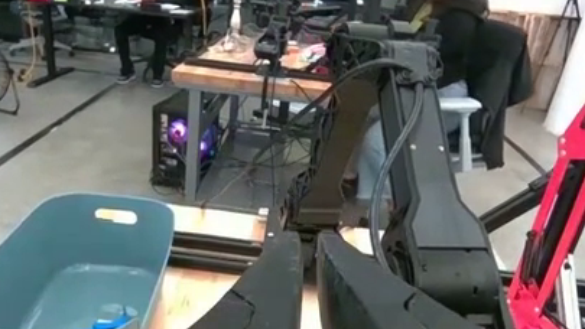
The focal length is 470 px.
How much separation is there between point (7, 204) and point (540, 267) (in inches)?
96.60

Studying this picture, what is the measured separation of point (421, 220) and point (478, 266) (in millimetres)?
49

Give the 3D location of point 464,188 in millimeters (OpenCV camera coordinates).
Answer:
(1130, 159, 3147)

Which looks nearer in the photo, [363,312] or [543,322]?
[363,312]

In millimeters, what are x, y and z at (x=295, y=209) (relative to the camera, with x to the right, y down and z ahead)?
(3, 65, 668)

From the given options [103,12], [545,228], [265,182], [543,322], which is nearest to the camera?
[545,228]

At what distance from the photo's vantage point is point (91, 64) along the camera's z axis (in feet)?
15.580

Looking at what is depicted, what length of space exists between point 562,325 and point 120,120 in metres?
3.380

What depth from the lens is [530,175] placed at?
3.472 m

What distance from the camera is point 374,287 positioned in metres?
0.077

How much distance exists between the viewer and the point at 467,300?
0.317 meters

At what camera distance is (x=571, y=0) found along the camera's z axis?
168.87 inches

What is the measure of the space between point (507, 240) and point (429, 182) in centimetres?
228.5

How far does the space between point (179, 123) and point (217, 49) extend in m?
0.451

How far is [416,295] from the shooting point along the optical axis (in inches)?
2.88

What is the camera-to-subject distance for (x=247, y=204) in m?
2.313

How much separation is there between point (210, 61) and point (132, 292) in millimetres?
1489

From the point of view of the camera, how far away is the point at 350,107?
1.707 feet

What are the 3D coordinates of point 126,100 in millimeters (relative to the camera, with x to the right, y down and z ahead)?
(-1431, -552, 3952)

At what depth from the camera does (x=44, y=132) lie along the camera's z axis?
3174mm

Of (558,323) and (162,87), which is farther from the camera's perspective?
(162,87)

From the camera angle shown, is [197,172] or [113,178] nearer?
[197,172]

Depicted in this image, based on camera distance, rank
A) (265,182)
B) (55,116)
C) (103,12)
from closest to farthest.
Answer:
(265,182) → (55,116) → (103,12)
